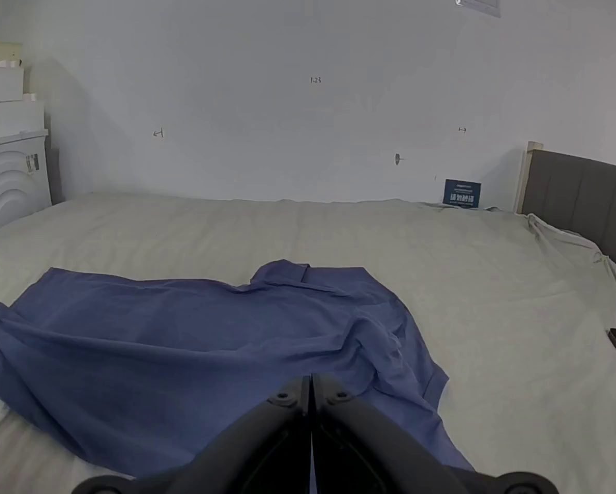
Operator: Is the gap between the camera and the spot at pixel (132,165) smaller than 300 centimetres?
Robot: yep
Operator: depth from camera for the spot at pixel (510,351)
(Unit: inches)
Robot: 12.8 inches
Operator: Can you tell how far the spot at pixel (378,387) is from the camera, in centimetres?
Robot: 26.7 centimetres
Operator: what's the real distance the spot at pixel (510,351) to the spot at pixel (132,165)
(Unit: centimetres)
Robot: 139.6 centimetres
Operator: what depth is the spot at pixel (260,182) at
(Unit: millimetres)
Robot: 1137 millimetres
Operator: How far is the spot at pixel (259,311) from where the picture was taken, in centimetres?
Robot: 39.5 centimetres
